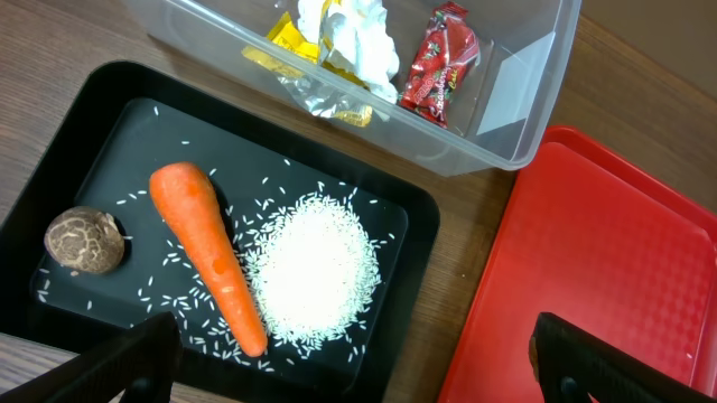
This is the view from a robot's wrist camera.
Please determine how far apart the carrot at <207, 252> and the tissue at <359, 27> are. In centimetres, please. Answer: 20.8 cm.
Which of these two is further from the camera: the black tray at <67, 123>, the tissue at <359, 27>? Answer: The tissue.
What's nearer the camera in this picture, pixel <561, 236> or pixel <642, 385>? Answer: Pixel <642, 385>.
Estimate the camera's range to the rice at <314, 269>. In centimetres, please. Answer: 29.7 cm.
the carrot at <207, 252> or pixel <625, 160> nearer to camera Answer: The carrot at <207, 252>.
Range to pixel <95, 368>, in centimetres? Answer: 6.6 cm.
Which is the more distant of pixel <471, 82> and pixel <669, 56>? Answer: Pixel <669, 56>.
